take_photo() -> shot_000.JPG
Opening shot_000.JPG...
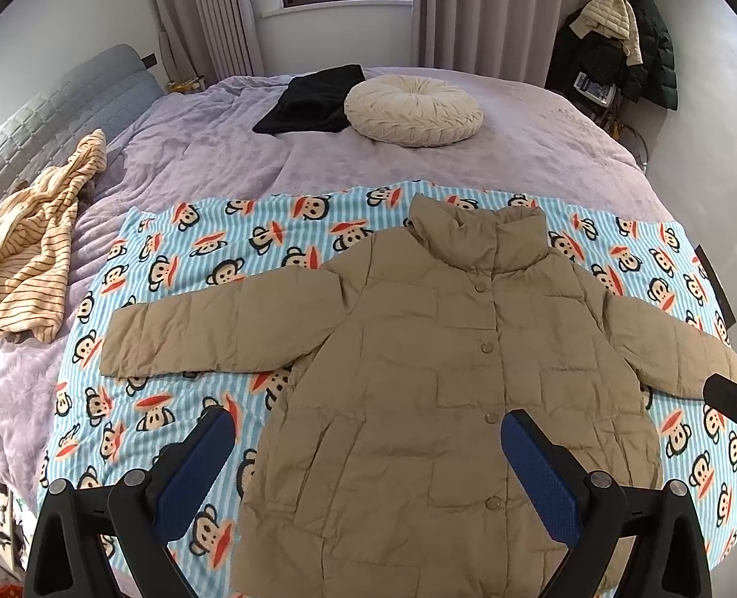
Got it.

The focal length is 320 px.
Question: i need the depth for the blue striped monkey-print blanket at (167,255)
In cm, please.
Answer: 55.2 centimetres.

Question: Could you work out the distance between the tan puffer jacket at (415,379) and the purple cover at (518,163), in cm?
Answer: Close to 62.0 centimetres.

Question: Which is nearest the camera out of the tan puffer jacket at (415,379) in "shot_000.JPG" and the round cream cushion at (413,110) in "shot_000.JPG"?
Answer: The tan puffer jacket is closer to the camera.

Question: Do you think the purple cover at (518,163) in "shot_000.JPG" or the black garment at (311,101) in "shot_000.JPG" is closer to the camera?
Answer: The purple cover sits closer.

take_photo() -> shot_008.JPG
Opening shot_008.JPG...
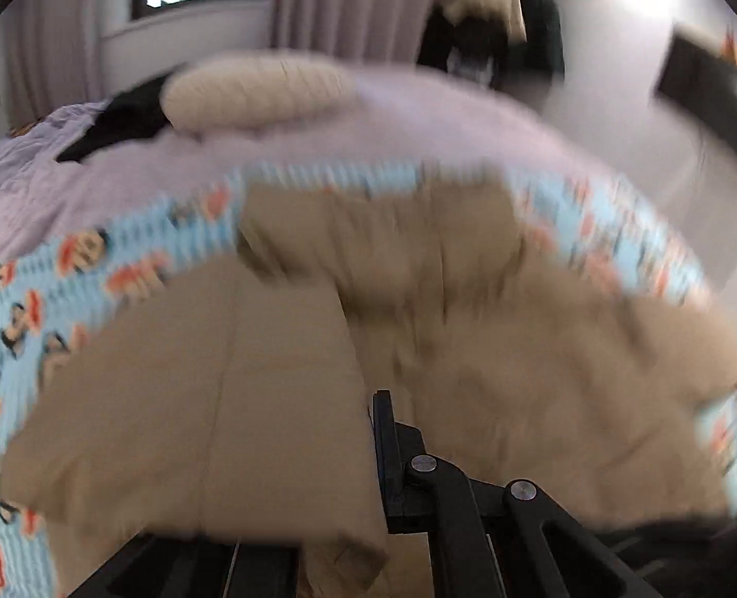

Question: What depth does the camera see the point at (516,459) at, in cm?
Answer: 15.1 centimetres from the camera.

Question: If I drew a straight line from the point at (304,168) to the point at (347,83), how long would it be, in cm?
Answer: Best guess: 28.9 centimetres.

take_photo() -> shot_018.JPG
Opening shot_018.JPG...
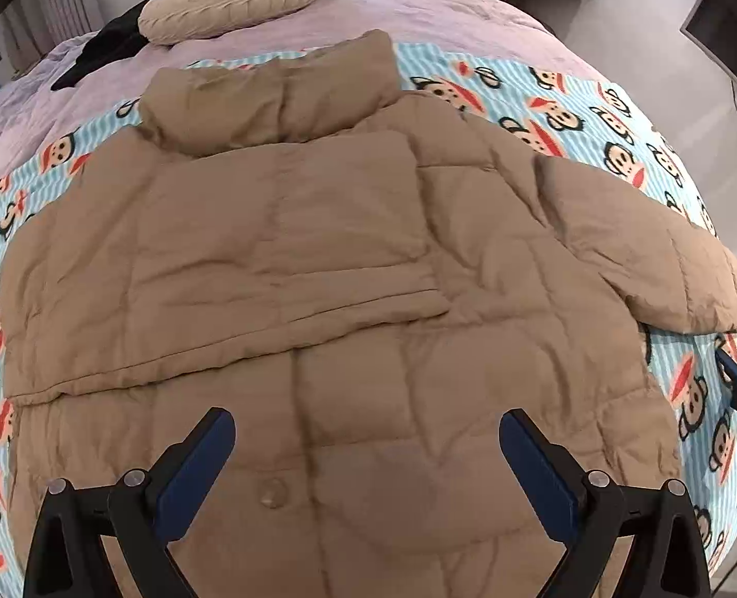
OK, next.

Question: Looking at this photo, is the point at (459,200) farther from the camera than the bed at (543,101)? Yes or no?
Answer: No

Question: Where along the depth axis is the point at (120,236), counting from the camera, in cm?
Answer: 16.6 centimetres or so.

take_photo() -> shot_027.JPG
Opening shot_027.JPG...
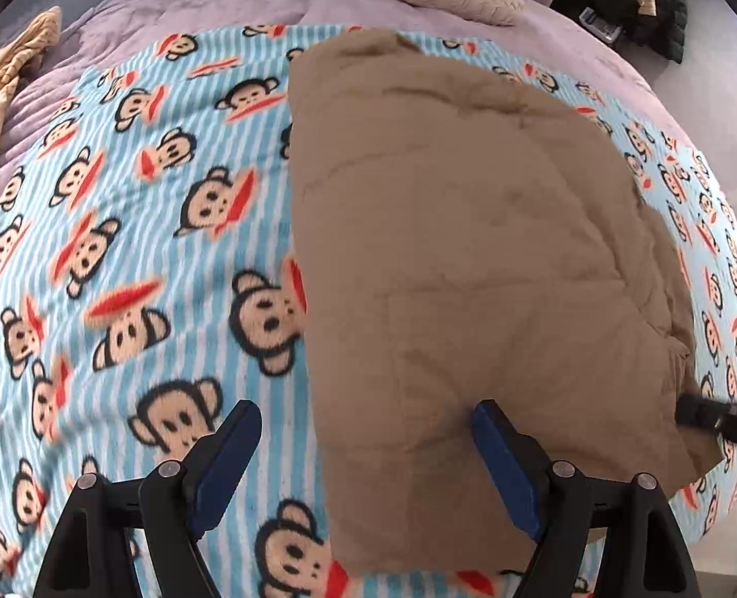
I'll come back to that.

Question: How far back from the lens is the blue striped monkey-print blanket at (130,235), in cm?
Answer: Roughly 21.9 centimetres from the viewpoint.

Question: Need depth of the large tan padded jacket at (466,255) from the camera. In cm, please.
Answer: Looks like 12.2 centimetres.

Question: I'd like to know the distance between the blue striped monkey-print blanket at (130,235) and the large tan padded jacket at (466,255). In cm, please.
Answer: That's roughly 26.7 centimetres.

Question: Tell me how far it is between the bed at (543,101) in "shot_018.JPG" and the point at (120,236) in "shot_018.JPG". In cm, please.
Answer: Straight line: 48.2 centimetres.

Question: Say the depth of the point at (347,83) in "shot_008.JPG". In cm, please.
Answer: Somewhere near 50.3 centimetres.

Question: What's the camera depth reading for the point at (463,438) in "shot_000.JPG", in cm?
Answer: Estimated at 33.8 centimetres.

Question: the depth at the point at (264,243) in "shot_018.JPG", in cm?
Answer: Maybe 17.2 centimetres.

